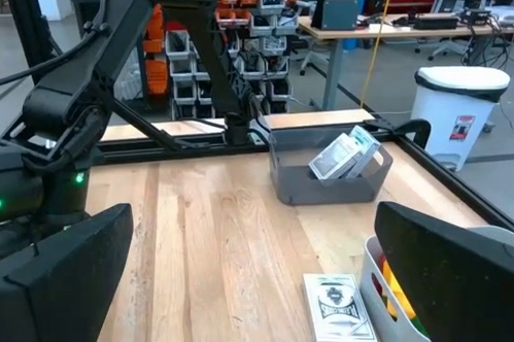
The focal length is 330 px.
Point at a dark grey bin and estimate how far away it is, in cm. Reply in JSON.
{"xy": [296, 144], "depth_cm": 72.5}
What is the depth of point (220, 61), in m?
0.564
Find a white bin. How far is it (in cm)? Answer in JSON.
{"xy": [460, 91], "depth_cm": 181.3}
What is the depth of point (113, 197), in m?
0.613
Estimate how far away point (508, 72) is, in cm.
370.7
